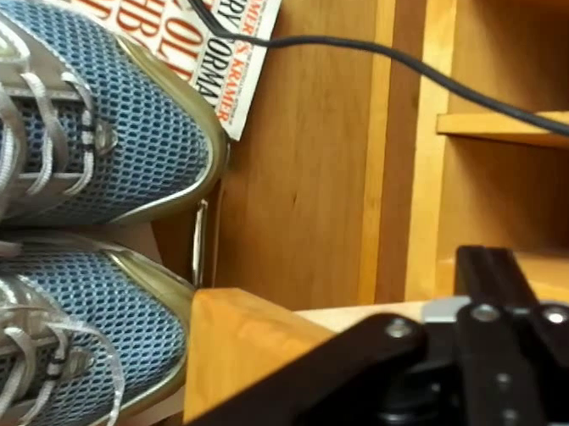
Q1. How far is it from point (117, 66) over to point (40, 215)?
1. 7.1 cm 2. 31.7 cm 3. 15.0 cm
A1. 1

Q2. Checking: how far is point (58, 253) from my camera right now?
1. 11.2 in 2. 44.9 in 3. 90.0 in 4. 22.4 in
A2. 1

